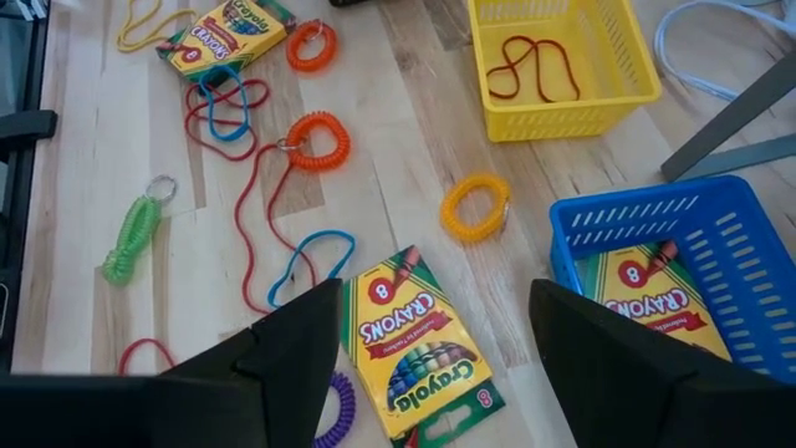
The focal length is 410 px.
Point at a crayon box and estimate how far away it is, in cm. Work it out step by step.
Position in the image: (417, 342)
Opposite edges: (362, 381), (463, 325)
Size in pixels = √((463 − 362)² + (381 − 325)²) = 115 px
Actual size ≈ 7.1 cm
Distance from the camera = focal length × actual size / size in pixels = 410 × 7.1 / 115 = 25.3 cm
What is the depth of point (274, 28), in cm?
36.9
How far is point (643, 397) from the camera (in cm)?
6.3
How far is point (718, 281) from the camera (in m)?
0.24
